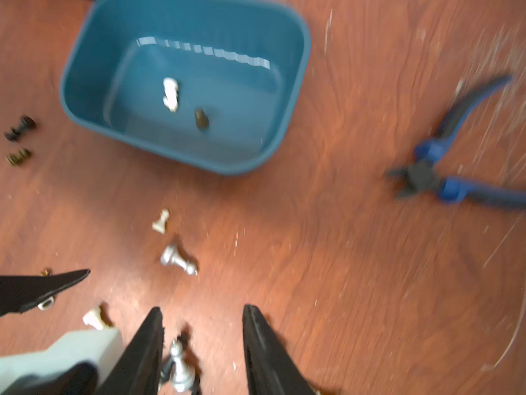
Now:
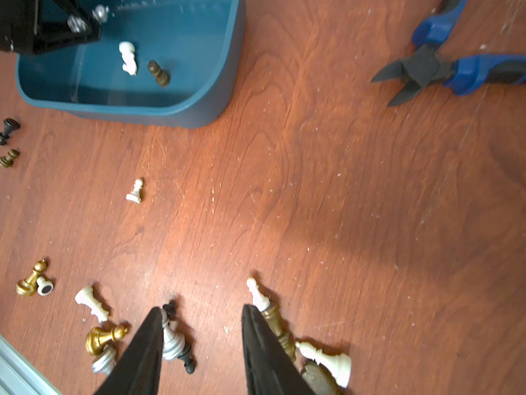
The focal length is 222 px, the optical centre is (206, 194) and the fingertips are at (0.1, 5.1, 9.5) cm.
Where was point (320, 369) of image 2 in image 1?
out of view
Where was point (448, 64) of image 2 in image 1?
[438, 179]
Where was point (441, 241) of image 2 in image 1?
[418, 312]
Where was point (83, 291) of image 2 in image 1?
[92, 312]
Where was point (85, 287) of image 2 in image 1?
[92, 306]
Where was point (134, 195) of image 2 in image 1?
[159, 224]
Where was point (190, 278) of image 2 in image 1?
[205, 313]
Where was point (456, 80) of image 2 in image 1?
[443, 193]
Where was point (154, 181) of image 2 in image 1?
[180, 215]
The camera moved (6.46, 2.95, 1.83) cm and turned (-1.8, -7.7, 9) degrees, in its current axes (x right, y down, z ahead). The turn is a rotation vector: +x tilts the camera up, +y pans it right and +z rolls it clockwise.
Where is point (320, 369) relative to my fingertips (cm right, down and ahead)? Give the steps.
Same point in image 1: out of view, so can't triangulate
Depth ≈ 16.8 cm
Right of the camera ≈ 8.6 cm
Down from the camera ≈ 12.4 cm
From the fingertips = (right, down, depth) - fingertips = (8.6, 12.4, 16.8) - (0.1, 5.1, 9.5) = (8.5, 7.3, 7.3) cm
Between the fingers? no
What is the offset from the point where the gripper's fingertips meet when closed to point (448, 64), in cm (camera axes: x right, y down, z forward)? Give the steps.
Same point in image 1: (438, 179)
Lens distortion: small, but non-square pixels can throw off triangulation
Depth ≈ 15.0 cm
Right of the camera ≈ 16.4 cm
Down from the camera ≈ -8.2 cm
From the fingertips = (right, down, depth) - fingertips = (16.4, -8.2, 15.0) - (0.1, 5.1, 9.5) = (16.3, -13.3, 5.5) cm
Between the fingers? no
